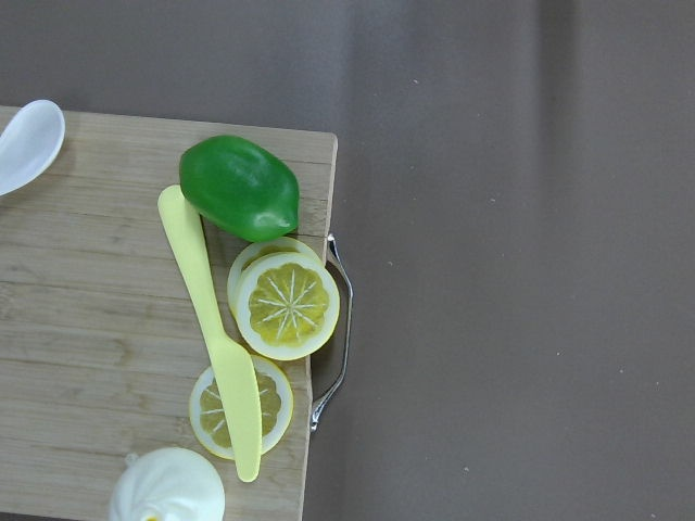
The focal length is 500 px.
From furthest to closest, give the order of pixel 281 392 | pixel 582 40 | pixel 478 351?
pixel 582 40, pixel 478 351, pixel 281 392

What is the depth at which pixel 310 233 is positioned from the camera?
300 millimetres

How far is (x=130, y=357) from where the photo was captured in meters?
0.294

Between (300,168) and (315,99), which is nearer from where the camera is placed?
(300,168)

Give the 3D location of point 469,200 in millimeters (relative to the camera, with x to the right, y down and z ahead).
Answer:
(76, -37, 318)

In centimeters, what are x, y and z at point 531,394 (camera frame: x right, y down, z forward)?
(11.1, 8.2, 30.4)

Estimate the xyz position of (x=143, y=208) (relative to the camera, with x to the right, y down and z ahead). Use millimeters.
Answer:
(-124, -30, 304)

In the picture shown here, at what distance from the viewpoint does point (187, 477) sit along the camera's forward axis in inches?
10.27

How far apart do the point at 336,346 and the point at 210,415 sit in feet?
0.270

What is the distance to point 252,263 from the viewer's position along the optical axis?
11.33 inches

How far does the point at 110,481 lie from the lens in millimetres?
286

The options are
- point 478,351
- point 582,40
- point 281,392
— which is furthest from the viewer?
point 582,40

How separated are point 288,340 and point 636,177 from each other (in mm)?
241

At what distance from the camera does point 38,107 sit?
0.964 feet

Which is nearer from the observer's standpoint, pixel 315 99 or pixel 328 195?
pixel 328 195

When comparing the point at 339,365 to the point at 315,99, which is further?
the point at 315,99

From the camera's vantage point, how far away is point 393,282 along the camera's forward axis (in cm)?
31.2

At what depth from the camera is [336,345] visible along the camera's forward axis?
307 mm

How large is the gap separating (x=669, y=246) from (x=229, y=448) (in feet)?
0.959

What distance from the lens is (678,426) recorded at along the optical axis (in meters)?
0.301

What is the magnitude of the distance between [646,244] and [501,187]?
0.097 meters

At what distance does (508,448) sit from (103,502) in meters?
0.237

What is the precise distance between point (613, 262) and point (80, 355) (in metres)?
0.327
